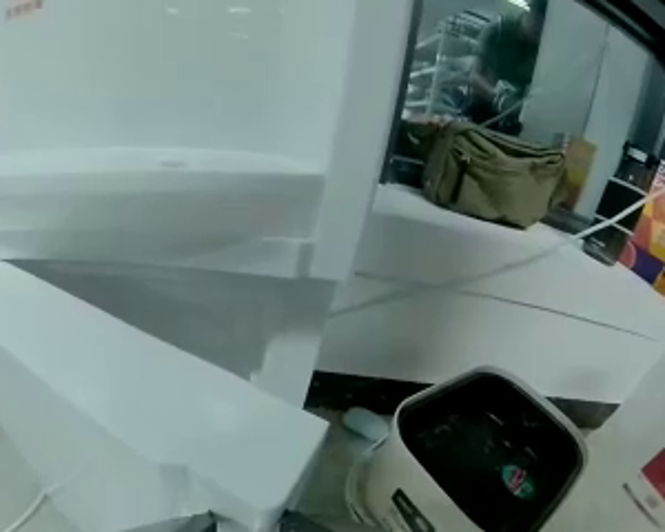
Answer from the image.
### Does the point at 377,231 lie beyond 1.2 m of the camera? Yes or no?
No.

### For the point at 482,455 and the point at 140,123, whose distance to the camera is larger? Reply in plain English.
That's the point at 482,455.

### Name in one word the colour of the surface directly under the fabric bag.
White

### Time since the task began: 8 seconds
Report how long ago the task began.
The task began 8 seconds ago.

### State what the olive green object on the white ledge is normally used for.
Carrying belongings

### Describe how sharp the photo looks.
The photo is rather soft and blurry, with little fine detail.

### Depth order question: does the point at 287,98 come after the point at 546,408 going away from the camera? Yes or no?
No.

